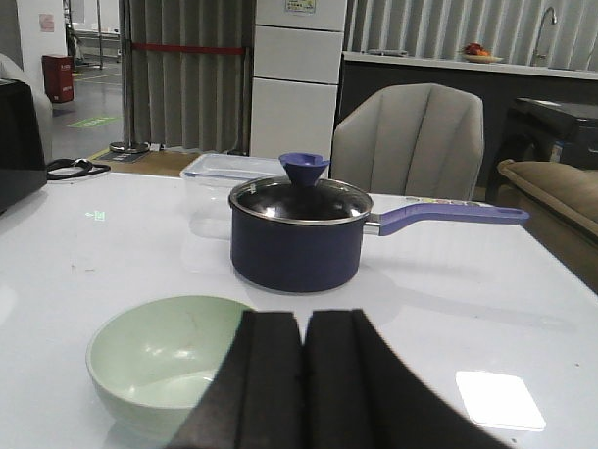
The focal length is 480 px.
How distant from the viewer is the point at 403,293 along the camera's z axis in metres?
0.572

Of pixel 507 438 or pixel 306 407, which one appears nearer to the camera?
pixel 306 407

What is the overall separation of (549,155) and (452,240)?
1314 mm

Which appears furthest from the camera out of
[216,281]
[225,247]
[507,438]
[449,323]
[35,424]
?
[225,247]

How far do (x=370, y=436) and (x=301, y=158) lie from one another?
508 mm

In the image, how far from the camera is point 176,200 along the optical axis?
803mm

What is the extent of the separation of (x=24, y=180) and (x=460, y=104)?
1252mm

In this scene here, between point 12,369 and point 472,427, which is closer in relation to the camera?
point 472,427

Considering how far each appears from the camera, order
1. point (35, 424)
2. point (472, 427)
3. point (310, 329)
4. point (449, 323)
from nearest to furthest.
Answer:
point (472, 427)
point (310, 329)
point (35, 424)
point (449, 323)

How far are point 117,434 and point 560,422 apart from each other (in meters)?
0.342

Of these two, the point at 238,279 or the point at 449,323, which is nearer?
the point at 449,323

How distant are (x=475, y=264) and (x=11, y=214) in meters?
0.655

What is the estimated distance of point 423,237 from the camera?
2.442 feet

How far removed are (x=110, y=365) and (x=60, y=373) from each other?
0.062 meters

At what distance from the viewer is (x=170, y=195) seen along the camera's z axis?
82.5 cm

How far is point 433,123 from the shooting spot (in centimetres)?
157.4

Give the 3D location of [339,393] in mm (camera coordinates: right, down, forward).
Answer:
(7, 30, 87)

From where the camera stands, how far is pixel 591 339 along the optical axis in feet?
1.696

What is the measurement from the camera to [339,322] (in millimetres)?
108

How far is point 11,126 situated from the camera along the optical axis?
0.664 metres

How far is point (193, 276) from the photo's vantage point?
56.5 centimetres

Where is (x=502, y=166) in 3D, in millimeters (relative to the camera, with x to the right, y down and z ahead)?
(737, -212, 1764)

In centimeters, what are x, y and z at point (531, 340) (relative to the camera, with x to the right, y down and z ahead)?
(23.9, 11.9, 50.5)
